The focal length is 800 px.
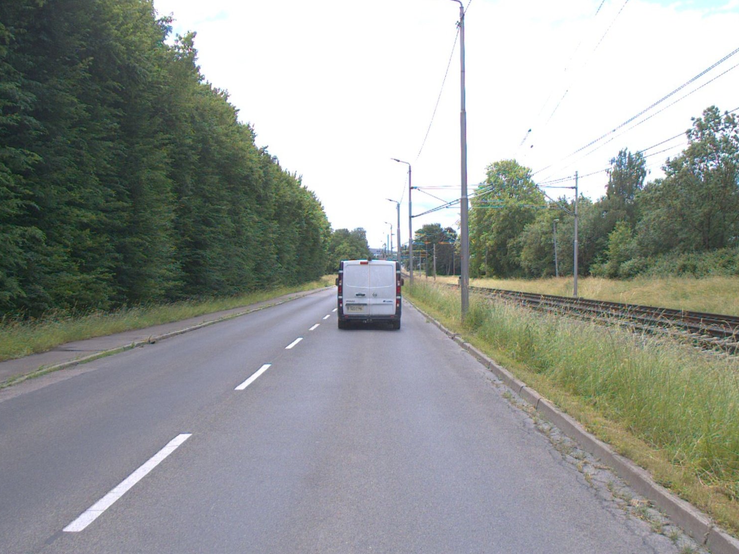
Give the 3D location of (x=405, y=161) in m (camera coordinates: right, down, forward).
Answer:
(2.47, -7.59, 55.15)

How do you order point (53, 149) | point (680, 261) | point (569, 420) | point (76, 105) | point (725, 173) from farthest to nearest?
point (725, 173) → point (680, 261) → point (53, 149) → point (76, 105) → point (569, 420)

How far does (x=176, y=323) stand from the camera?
86.9 ft

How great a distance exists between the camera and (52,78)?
22.1m

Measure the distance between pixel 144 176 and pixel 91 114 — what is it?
440cm

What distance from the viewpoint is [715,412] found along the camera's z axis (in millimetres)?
6666

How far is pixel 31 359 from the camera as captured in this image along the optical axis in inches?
617

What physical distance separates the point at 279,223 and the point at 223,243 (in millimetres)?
25863

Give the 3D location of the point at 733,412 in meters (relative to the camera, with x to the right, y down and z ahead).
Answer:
(2.97, 1.06, 6.42)

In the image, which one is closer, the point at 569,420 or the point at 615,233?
the point at 569,420

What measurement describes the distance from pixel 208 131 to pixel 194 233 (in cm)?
525

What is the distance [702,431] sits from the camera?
6404mm

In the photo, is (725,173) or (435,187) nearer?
(435,187)

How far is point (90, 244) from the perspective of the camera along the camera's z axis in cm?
2541

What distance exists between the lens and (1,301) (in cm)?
1990

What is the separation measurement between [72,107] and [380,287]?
32.0ft

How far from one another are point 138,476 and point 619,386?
17.2 feet

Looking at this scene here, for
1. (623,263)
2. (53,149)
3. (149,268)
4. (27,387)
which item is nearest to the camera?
(27,387)

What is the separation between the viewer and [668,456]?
255 inches

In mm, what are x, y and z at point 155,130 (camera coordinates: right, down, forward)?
(-9090, -5916, 34317)

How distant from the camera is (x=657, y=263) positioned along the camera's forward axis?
69194 millimetres

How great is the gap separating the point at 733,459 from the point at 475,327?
14582 millimetres

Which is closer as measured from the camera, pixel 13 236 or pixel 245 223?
pixel 13 236
